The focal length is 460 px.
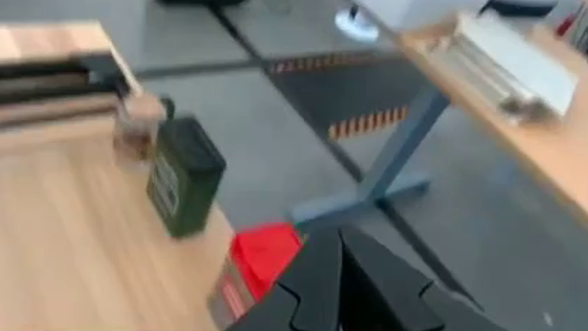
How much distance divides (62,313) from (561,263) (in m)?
2.129

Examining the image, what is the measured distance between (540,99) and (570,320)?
1.208m

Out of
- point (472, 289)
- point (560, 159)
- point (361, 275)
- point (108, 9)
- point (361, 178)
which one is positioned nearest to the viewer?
point (361, 275)

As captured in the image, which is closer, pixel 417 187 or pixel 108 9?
pixel 417 187

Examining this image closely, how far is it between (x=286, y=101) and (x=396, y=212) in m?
0.709

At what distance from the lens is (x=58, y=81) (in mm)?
632

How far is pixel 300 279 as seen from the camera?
76 millimetres

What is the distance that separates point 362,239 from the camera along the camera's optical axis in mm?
94

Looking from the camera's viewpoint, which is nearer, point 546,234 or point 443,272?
point 443,272

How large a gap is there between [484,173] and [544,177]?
144.9cm

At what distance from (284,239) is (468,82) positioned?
810 millimetres

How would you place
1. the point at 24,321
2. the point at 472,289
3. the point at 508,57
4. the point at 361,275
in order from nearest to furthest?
1. the point at 361,275
2. the point at 24,321
3. the point at 508,57
4. the point at 472,289

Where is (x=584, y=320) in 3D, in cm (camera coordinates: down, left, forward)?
(60.0, -112.7, 175.9)

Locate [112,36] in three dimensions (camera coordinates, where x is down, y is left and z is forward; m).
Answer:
(-0.570, 0.800, 2.009)

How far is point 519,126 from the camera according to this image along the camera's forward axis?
0.941 meters

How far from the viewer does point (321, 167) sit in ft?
6.110

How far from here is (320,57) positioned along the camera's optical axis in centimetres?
246.4

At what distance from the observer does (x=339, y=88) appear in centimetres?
231.7

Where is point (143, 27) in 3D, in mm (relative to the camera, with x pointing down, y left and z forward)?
(-643, 702, 2130)

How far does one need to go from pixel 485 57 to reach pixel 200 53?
4.841 feet

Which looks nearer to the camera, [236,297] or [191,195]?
[236,297]

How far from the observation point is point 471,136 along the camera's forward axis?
240.9 cm

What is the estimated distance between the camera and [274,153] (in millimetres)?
1834
